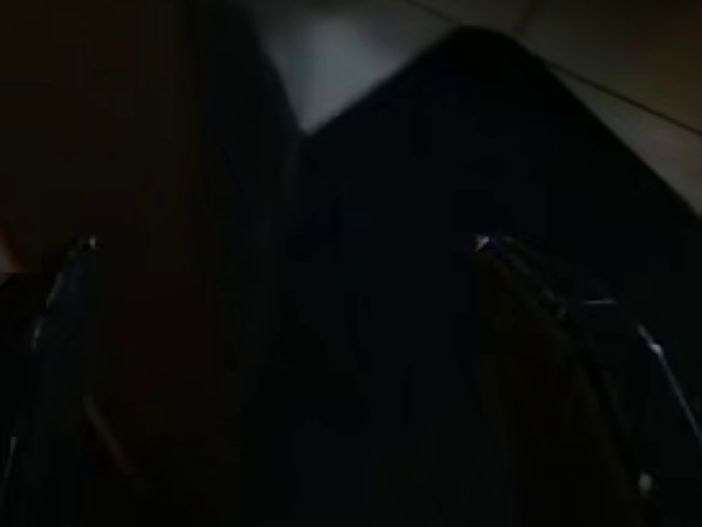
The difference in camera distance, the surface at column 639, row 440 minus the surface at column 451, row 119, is -76.9cm.
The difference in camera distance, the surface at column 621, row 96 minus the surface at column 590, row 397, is 78.7cm.
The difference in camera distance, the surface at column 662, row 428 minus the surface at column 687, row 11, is -82.0cm.
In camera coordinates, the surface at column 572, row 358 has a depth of 8.9cm.
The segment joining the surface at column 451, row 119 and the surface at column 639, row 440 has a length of 78.3cm.
